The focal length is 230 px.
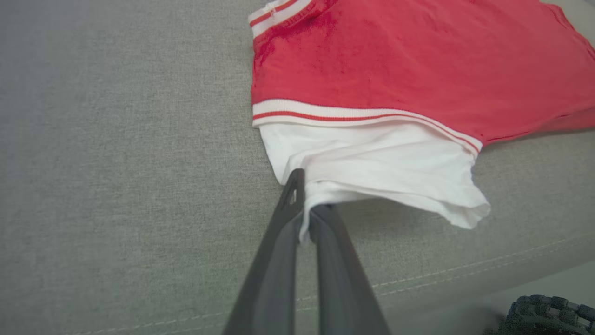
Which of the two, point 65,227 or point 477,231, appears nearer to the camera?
point 65,227

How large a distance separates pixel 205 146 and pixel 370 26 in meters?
0.174

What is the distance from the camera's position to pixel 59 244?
123 mm

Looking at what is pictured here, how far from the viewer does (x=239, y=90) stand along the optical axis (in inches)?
6.85

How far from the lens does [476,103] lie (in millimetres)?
193

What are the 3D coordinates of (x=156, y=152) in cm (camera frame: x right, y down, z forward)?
(-9.4, -0.4, 14.9)

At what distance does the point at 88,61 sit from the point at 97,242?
5.67 inches

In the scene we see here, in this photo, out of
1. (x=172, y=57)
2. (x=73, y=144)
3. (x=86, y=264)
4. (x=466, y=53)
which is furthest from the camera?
(x=466, y=53)

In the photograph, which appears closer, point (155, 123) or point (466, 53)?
point (155, 123)

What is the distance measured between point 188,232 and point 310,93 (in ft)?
0.424

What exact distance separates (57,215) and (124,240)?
1.73 inches

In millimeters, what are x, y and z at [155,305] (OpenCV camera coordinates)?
(-79, 82, 121)

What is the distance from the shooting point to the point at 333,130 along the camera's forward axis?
6.44 inches

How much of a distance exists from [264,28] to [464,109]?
179mm

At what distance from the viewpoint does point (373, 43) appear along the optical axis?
7.74 inches

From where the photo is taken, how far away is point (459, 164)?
0.148m

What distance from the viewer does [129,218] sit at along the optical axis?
133 millimetres

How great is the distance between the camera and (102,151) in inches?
5.68

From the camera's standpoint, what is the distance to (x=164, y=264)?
5.03 inches

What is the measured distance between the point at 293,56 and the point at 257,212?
131 millimetres

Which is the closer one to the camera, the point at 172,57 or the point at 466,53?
the point at 172,57

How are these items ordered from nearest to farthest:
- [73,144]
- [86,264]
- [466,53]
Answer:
[86,264], [73,144], [466,53]

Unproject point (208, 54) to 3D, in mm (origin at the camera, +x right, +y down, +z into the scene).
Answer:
(-74, -86, 186)
